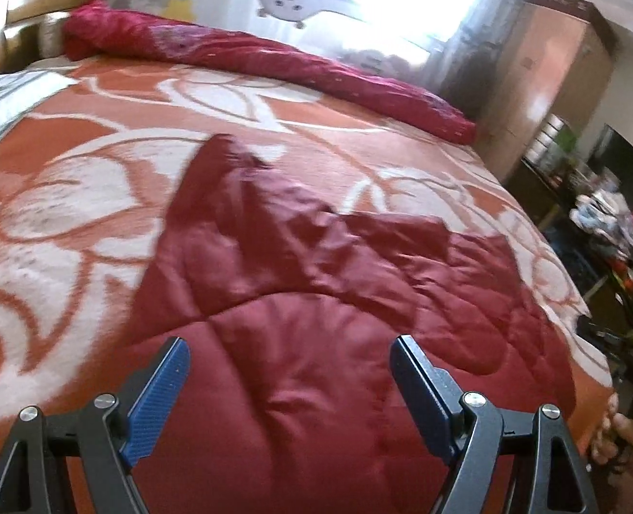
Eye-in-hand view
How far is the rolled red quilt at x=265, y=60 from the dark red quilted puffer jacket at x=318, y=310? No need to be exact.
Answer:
roughly 101 centimetres
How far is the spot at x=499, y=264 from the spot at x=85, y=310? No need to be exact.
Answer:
roughly 47 centimetres
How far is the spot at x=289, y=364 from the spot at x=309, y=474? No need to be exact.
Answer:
roughly 6 centimetres
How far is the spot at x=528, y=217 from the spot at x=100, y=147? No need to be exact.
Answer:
roughly 122 centimetres
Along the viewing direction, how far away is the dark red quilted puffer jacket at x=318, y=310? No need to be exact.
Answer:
Maybe 19 centimetres.
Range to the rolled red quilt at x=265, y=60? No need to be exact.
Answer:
87 centimetres, roughly.
